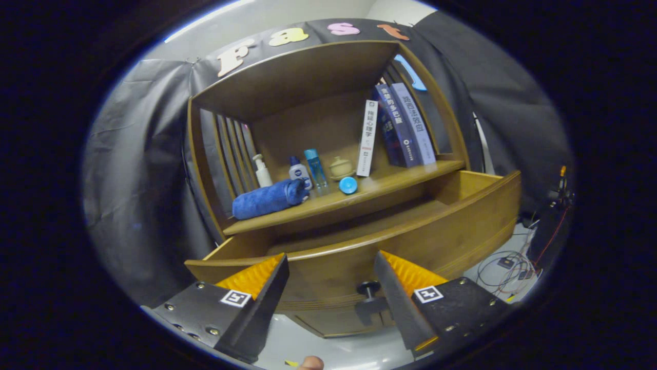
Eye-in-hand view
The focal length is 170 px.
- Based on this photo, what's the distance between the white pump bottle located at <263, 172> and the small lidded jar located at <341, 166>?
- Just about 25.9 cm.
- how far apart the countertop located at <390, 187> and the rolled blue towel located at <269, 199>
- I get 23.9 cm.
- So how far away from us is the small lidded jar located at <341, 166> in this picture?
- Maybe 51.6 cm.
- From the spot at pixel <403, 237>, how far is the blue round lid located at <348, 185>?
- That's roughly 17.2 cm.
